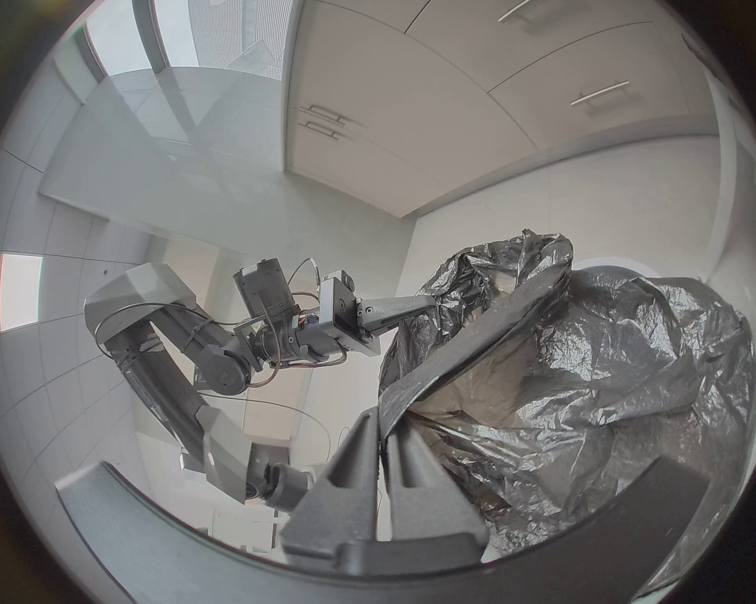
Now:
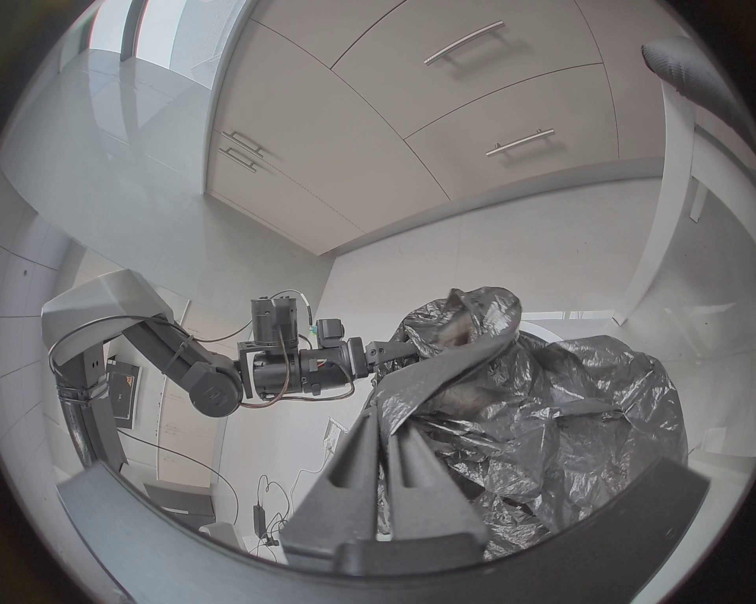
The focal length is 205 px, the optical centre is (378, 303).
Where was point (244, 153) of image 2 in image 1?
[324, 125]
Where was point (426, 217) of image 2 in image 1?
[512, 170]
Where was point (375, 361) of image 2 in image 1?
moved
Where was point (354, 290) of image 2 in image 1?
[441, 248]
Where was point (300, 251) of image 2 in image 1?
[383, 215]
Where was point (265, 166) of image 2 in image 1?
[347, 134]
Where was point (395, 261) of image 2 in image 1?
[483, 217]
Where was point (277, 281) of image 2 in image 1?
[363, 245]
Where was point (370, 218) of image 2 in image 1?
[456, 174]
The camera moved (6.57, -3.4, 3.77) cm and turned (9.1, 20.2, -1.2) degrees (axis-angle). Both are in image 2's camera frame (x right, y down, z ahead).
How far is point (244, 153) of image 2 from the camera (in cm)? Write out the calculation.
Match in image 1: (324, 125)
Lens distortion: too large to triangulate
Estimated depth ≈ 48.5 cm
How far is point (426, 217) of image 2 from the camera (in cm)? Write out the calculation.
Match in image 1: (512, 170)
Lens distortion: too large to triangulate
Estimated depth ≈ 69.3 cm
